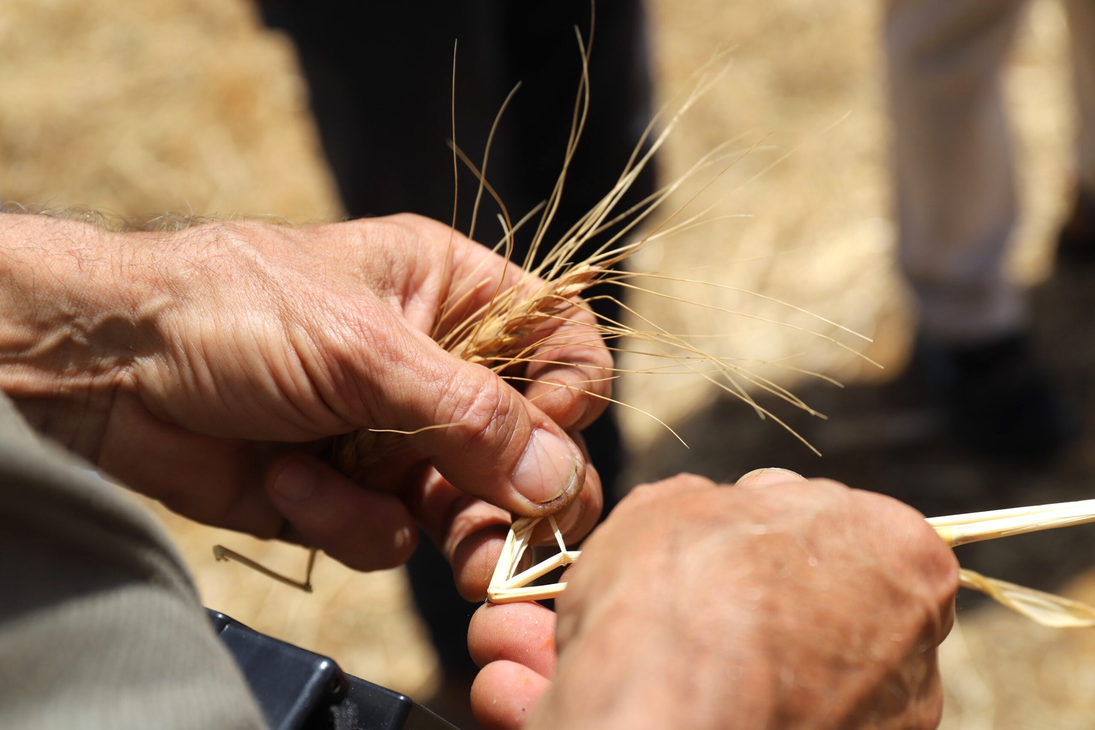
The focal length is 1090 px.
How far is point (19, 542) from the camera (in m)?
0.267
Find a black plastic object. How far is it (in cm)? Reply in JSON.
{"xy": [315, 686], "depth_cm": 34.0}
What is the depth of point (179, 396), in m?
0.401
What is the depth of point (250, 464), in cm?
46.3
